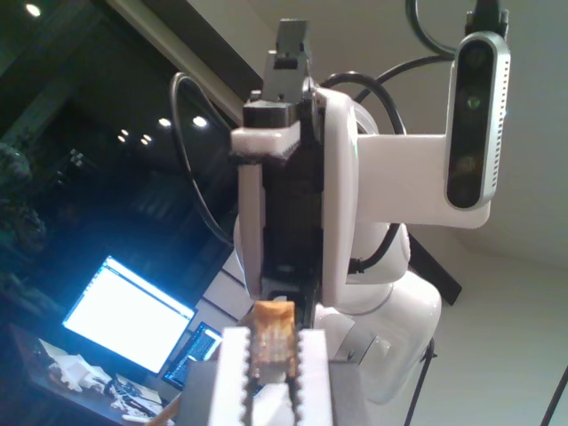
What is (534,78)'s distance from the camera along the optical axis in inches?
66.23

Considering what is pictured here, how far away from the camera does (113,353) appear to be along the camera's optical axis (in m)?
1.78

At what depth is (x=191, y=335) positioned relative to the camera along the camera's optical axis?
196.5 cm

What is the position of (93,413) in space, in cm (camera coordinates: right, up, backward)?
(-48.7, -51.4, -139.7)

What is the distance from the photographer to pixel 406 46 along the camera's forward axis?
1.83 metres

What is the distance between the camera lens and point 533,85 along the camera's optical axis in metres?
1.71

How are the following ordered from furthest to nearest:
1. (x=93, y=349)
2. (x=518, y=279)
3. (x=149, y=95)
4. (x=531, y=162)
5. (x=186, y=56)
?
(x=518, y=279)
(x=149, y=95)
(x=186, y=56)
(x=531, y=162)
(x=93, y=349)

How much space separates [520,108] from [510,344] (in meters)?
1.11

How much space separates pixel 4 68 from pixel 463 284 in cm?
230.0

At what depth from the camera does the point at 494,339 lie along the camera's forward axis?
8.121ft

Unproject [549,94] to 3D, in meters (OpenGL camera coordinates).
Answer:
(0.827, 0.367, -1.702)

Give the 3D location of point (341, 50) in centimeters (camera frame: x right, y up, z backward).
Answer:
(21.8, 61.2, -205.5)

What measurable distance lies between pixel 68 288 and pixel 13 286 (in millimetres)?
206

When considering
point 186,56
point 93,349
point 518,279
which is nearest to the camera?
point 93,349

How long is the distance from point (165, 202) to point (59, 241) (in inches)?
18.65

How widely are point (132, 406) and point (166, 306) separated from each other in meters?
0.35

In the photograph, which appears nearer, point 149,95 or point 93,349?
point 93,349

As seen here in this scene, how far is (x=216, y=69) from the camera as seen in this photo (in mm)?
2276

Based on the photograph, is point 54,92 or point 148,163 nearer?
point 54,92

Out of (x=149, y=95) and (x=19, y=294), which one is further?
(x=149, y=95)

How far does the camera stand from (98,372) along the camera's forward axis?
1635mm

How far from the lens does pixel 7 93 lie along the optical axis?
2084 millimetres

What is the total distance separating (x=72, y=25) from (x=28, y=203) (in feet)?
2.39
